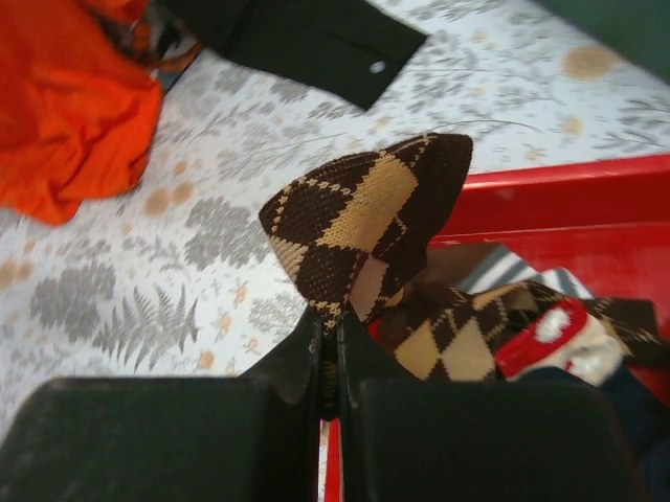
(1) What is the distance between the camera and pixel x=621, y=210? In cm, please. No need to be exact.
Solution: about 31 cm
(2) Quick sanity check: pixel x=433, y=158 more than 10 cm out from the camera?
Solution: yes
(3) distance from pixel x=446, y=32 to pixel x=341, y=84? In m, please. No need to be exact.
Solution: about 0.12 m
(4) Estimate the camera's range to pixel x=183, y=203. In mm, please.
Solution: about 508 mm
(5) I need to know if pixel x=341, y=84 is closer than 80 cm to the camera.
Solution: yes
